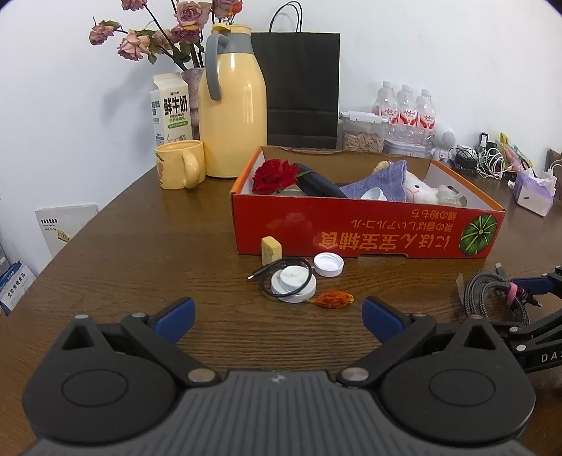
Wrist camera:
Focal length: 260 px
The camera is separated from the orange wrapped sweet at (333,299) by 0.213 m.
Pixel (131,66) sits 0.576 m from the camera.
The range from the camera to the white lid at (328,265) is 0.254 m.
